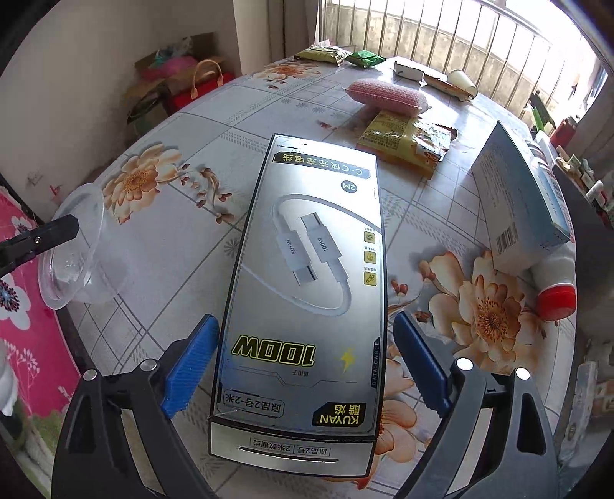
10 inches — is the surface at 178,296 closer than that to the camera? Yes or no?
yes

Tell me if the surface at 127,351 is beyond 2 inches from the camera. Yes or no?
yes

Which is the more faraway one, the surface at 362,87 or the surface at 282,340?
surface at 362,87

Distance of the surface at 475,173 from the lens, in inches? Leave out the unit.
7.7

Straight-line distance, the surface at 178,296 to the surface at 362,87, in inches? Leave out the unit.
10.4

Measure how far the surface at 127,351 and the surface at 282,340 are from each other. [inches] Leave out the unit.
4.6

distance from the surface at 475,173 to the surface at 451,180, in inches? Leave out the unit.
1.6

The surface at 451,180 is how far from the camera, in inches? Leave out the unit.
7.6

